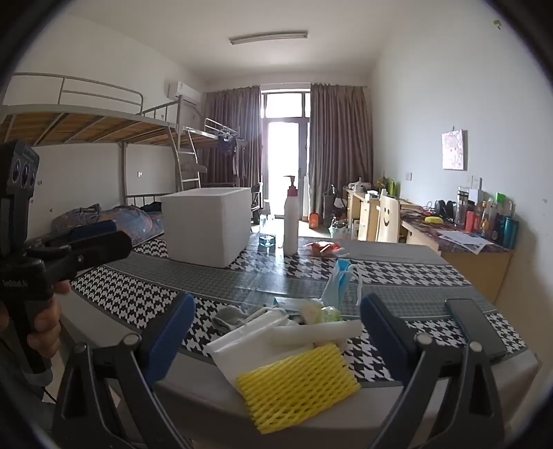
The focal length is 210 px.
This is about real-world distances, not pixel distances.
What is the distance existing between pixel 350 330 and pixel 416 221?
1.007 m

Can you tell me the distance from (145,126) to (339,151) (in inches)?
124.21

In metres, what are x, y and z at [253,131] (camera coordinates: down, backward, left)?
(-1.986, -3.676, 0.439)

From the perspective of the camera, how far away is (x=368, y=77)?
2.935 m

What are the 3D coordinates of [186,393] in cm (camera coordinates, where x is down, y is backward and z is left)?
(16.4, -16.0, 9.4)

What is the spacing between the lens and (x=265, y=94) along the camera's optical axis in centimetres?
361.2

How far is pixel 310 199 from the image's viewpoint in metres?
3.838

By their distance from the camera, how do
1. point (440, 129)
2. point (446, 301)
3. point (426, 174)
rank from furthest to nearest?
point (426, 174)
point (440, 129)
point (446, 301)

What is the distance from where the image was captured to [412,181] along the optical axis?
1.898 meters

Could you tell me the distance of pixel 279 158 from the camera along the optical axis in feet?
12.876

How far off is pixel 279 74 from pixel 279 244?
163.61 inches

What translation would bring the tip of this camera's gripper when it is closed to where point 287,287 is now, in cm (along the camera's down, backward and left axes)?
(6.0, -25.5, -1.9)

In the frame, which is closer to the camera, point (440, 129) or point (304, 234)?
point (440, 129)

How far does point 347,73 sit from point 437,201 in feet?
11.542

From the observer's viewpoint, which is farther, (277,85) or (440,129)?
(277,85)

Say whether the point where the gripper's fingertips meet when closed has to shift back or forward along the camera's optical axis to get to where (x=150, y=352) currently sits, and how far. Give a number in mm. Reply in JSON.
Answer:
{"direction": "back", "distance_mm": 70}

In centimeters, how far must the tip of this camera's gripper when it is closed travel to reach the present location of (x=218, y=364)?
11.5

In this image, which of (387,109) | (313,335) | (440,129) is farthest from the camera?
(387,109)

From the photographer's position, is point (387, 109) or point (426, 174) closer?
point (426, 174)

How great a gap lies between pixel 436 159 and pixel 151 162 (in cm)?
355.8

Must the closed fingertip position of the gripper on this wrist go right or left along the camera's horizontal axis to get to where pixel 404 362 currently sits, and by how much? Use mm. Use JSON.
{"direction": "right", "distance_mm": 47}

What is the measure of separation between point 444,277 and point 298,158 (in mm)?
3817

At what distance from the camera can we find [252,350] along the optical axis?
198 millimetres

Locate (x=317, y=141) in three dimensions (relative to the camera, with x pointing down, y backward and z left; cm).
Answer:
(-171.7, -355.8, -73.8)

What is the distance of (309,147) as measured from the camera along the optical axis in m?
3.632

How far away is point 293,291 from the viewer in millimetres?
373

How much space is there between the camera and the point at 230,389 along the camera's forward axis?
0.175m
